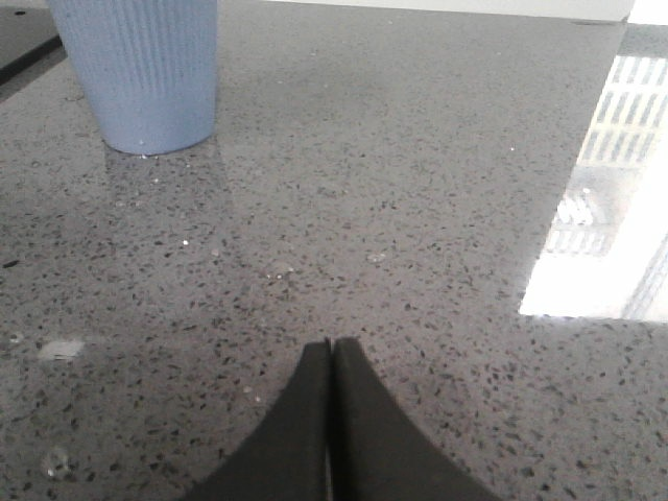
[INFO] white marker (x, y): Not in frame.
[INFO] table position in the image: <418, 208>
